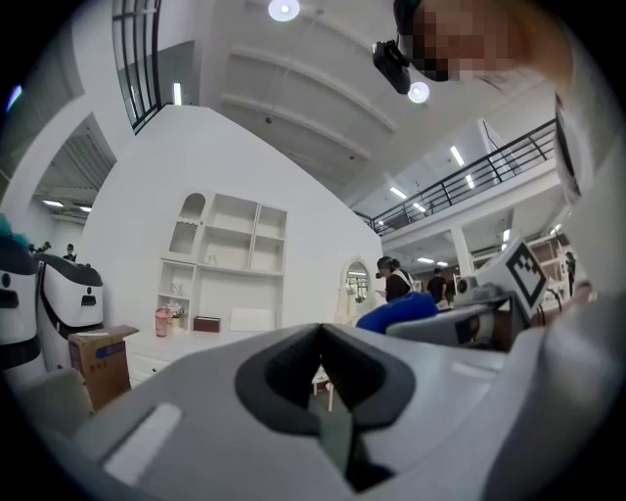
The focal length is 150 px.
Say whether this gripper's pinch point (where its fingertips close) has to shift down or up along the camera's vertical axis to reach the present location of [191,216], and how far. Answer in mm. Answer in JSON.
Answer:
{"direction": "up", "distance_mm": 319}

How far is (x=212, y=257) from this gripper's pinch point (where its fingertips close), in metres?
1.26

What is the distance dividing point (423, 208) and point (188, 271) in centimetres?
546.5

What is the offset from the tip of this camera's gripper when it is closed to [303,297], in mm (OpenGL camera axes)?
(-146, -463, -1402)

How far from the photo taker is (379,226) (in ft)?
16.10

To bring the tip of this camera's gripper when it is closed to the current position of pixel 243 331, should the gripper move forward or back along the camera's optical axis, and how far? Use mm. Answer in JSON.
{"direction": "forward", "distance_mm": 1008}

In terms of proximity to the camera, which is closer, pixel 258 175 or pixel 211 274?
pixel 211 274

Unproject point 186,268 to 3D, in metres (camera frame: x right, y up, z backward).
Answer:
(-1.085, -0.161, -0.986)

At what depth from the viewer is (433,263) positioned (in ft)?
16.49

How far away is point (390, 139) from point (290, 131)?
348.8 centimetres

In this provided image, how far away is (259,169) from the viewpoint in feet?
5.41

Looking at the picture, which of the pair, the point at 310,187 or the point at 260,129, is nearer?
the point at 310,187

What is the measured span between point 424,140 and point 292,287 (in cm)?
592.6

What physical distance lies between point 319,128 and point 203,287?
17.113ft

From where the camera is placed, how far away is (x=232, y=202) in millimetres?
1250

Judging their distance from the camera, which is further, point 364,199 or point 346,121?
point 364,199

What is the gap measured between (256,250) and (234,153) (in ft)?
4.27

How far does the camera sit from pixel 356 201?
5.97 meters

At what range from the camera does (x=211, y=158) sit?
1353 mm

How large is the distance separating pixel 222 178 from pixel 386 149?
5.49 metres

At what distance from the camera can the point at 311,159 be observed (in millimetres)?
4990

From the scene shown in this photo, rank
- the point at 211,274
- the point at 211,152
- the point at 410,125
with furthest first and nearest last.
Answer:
the point at 410,125, the point at 211,152, the point at 211,274

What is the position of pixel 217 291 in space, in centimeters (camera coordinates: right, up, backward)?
(-88.2, -37.3, -114.2)

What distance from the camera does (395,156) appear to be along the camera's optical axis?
14.413 feet

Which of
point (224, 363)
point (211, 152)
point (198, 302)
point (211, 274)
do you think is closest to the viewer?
point (224, 363)

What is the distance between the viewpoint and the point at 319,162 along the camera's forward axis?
5168mm

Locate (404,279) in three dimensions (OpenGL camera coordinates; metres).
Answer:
(0.876, -0.301, -1.330)
